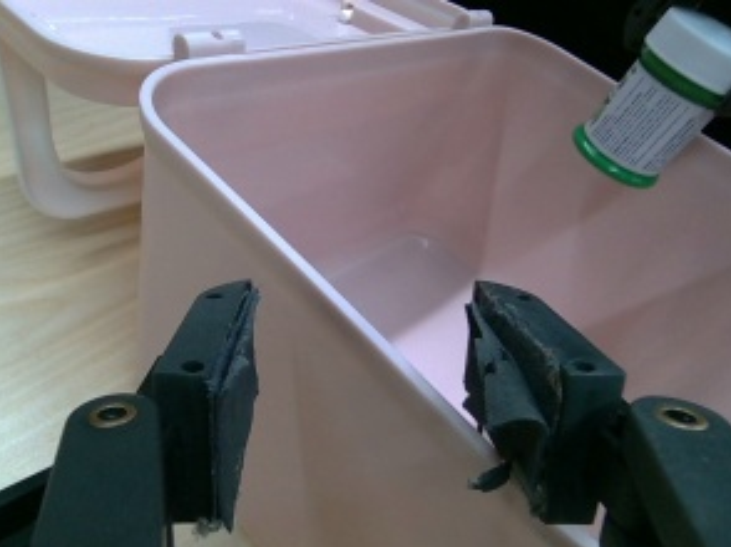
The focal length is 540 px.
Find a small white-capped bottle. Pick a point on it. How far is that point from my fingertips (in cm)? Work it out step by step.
Where the fingertips would meet: at (367, 329), depth ~ 11.2 cm
Small white-capped bottle: at (697, 58), depth ~ 17.8 cm
Forward = object depth - fingertip depth = 17.8 - 11.2 = 6.6 cm
Right of the fingertips ~ 11.7 cm
Down from the fingertips ~ -8.6 cm
Distance = sqrt(forward**2 + right**2 + down**2) = sqrt(6.6**2 + 11.7**2 + (-8.6)**2) = 16.0 cm
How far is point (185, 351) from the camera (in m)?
0.078
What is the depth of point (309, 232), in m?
0.260
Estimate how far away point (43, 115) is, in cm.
22.3
